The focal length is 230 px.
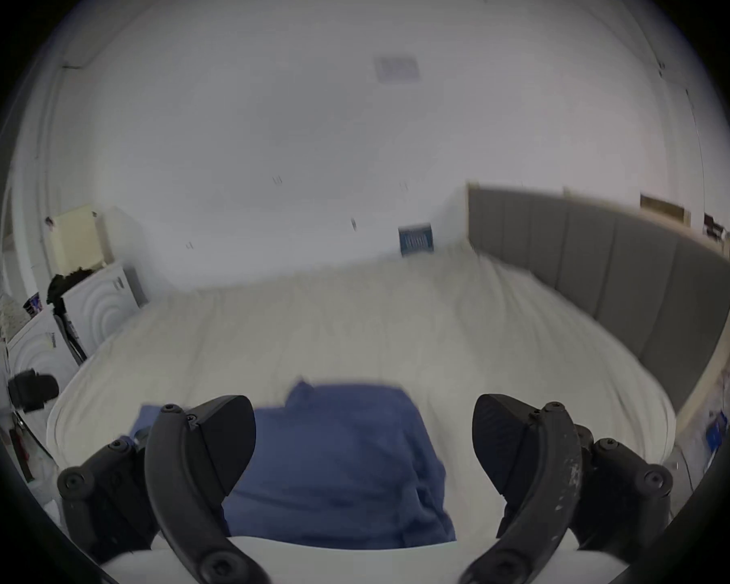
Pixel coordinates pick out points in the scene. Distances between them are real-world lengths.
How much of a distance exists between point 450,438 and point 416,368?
166mm

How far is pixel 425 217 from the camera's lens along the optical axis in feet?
3.694

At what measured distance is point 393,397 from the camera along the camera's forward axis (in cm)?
36.7

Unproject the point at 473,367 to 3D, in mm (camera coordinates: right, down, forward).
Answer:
(216, 151, 412)

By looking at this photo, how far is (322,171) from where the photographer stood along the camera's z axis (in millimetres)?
997

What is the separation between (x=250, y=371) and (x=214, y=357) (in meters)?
0.158

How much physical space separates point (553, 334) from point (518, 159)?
114.2cm

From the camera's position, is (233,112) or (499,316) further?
(233,112)

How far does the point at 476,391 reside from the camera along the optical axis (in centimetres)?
36.1

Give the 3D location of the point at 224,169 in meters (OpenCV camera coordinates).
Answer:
(-0.731, -0.632, 0.934)

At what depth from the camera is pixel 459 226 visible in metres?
1.151

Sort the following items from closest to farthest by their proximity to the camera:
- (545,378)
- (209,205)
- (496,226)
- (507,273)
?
1. (545,378)
2. (507,273)
3. (496,226)
4. (209,205)

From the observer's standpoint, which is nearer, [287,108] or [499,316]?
[499,316]

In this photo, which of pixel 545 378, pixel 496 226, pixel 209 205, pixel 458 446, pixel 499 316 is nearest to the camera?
pixel 458 446

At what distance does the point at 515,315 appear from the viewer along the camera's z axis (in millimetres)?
504

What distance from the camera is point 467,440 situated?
0.284 m

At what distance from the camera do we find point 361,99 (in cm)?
85.1

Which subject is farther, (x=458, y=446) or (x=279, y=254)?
(x=279, y=254)

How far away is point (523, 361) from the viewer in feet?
1.259

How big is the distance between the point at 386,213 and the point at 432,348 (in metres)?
0.814

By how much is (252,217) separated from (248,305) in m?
0.516

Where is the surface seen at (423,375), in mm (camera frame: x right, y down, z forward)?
(114, 164, 423)

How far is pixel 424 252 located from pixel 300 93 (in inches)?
40.87
